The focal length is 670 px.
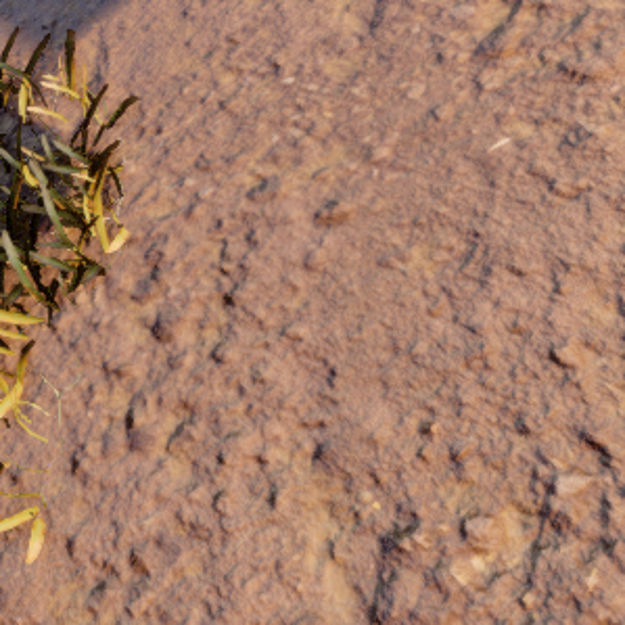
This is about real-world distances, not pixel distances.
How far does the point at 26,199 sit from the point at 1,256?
3.87 ft

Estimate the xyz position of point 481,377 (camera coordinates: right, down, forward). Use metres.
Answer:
(1.01, 0.39, 4.04)

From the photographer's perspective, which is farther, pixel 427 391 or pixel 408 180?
pixel 408 180

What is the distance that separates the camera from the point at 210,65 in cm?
657

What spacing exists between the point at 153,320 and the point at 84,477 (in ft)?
4.06

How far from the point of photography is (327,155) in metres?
5.45

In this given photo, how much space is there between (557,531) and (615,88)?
3.29 m

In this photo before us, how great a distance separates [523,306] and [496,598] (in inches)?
69.1

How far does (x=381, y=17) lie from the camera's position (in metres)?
6.24

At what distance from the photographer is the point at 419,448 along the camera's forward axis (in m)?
3.90

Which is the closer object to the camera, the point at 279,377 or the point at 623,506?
the point at 623,506

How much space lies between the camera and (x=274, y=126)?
19.1ft

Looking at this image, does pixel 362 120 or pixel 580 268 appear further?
pixel 362 120

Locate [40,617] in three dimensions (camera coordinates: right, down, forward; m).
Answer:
(-1.62, 1.82, 3.88)

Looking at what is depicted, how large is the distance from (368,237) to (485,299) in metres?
1.00

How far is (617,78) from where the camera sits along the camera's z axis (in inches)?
198

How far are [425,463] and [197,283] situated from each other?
7.30 feet

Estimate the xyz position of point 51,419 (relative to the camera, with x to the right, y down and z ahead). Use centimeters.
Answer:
(-187, 76, 469)

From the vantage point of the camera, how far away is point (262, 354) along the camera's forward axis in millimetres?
4540

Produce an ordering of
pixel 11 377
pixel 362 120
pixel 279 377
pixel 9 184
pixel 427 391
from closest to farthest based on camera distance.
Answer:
1. pixel 427 391
2. pixel 279 377
3. pixel 11 377
4. pixel 362 120
5. pixel 9 184

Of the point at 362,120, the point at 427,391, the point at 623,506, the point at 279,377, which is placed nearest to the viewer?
the point at 623,506

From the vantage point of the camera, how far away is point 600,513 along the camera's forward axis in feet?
11.4

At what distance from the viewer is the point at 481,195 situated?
480cm
